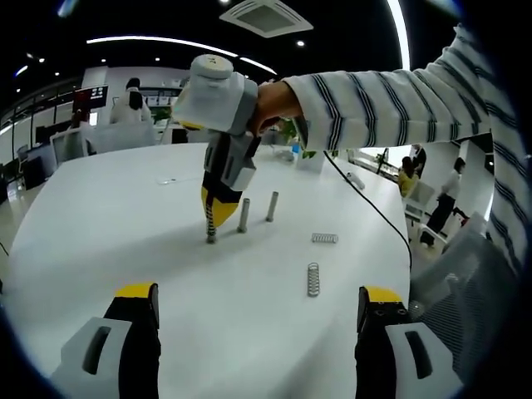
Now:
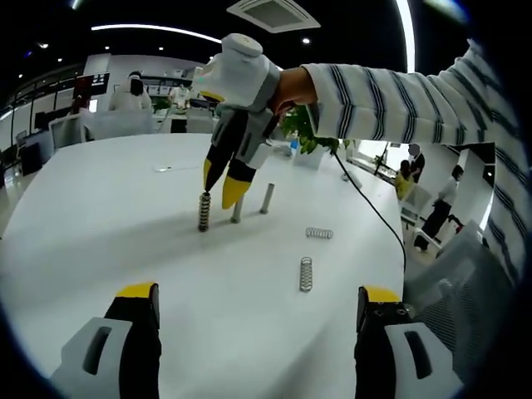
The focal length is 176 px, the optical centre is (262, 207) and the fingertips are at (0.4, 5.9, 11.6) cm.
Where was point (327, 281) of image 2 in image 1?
[334, 285]
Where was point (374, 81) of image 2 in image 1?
[361, 88]
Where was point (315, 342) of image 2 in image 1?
[319, 345]
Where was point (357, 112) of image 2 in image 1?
[346, 124]
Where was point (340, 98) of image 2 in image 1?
[328, 111]
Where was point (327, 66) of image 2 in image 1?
[310, 78]
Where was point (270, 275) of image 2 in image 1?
[278, 282]
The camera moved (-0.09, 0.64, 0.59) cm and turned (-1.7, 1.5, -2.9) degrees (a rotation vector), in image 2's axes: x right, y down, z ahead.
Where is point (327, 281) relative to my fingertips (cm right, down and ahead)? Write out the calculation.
Match in image 1: (334, 285)
Lens distortion: too large to triangulate
Depth ≈ 21.5 cm
Right of the camera ≈ 9.0 cm
Down from the camera ≈ 10.2 cm
Offset = (right, down, depth) - fingertips = (9.0, 10.2, 21.5) - (0.4, 5.9, 11.6) = (8.6, 4.3, 9.9) cm
Would the fingertips close on that exact spot? no
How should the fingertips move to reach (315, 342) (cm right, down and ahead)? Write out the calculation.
Match in image 1: (319, 345)
Lens distortion: too large to triangulate
Depth ≈ 13.3 cm
Right of the camera ≈ 5.4 cm
Down from the camera ≈ 13.7 cm
Offset = (right, down, depth) - fingertips = (5.4, 13.7, 13.3) - (0.4, 5.9, 11.6) = (5.0, 7.8, 1.7) cm
Would the fingertips close on that exact spot? no
